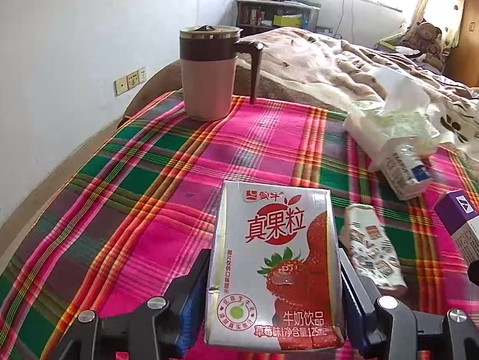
The strawberry milk carton is approximately 51mm in width.
